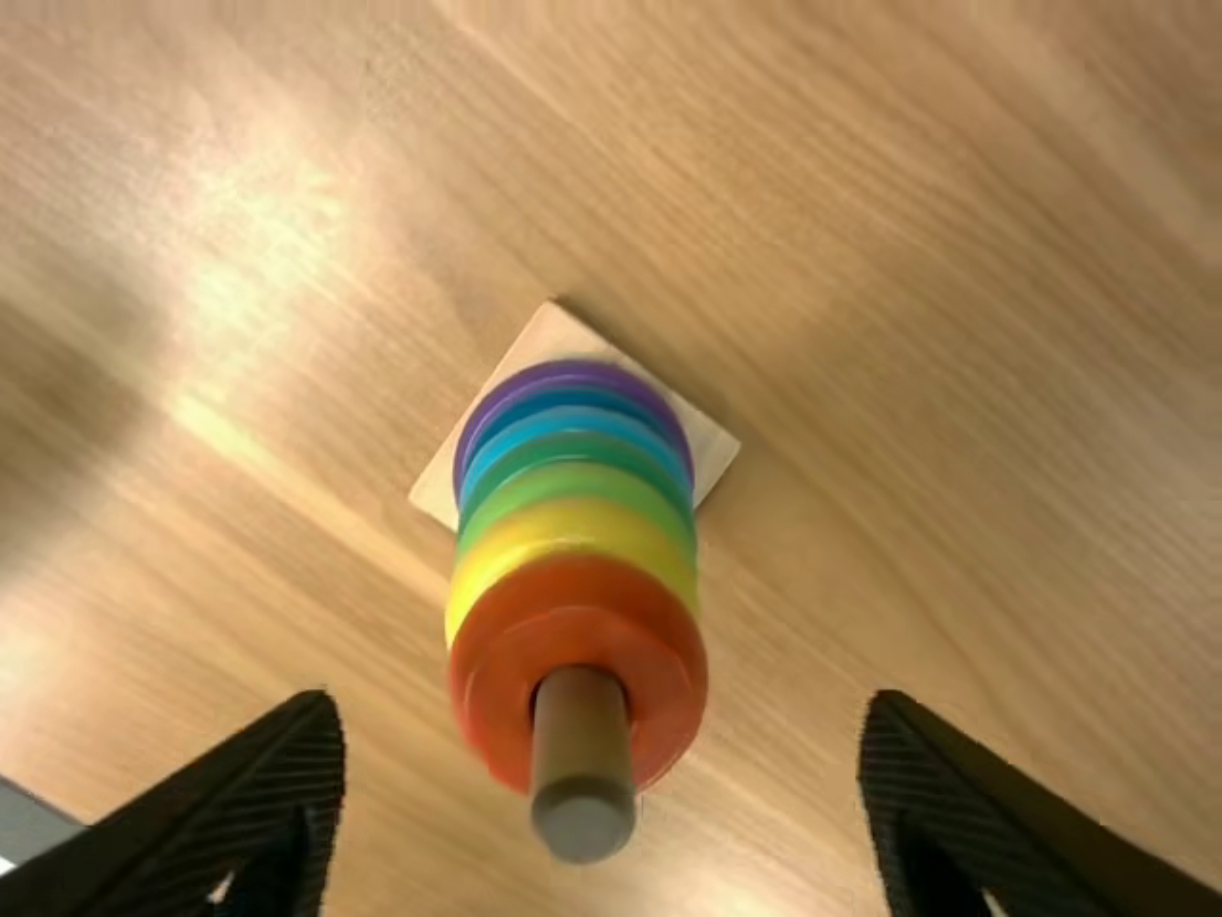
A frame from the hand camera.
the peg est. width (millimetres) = 13
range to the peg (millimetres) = 103
